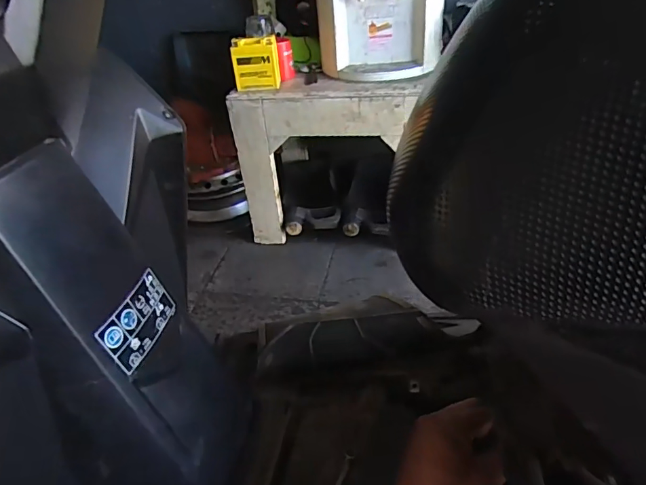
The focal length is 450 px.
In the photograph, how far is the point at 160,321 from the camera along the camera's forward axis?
1.298 feet

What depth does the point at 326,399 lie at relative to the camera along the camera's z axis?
0.524m

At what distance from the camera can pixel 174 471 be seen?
0.389m

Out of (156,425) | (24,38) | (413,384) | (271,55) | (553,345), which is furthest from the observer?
(271,55)

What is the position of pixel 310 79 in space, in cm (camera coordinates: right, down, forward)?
(-2.9, -37.8, 105.6)

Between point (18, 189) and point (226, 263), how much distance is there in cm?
89.9

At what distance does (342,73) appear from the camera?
42.20 inches

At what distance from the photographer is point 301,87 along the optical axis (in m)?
1.035

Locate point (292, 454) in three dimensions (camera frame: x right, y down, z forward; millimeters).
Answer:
(-32, 221, 475)

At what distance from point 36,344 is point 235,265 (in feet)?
2.845

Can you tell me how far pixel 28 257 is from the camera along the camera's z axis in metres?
0.302

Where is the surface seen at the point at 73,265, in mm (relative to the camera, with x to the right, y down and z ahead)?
(-186, 17, 339)

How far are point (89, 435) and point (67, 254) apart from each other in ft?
0.491

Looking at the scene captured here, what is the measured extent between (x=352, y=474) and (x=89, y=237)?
1.075ft

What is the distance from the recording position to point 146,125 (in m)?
0.435

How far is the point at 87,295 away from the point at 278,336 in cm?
24.3

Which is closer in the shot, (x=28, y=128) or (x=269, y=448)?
(x=28, y=128)

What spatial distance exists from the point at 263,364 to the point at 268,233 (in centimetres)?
73.0

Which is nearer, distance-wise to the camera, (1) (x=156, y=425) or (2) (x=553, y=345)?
(2) (x=553, y=345)

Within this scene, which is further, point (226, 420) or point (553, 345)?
point (226, 420)

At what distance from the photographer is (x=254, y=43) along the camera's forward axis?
993 millimetres

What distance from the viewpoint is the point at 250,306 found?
1.065 meters

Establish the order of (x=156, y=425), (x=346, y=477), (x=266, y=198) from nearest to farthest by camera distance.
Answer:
1. (x=156, y=425)
2. (x=346, y=477)
3. (x=266, y=198)
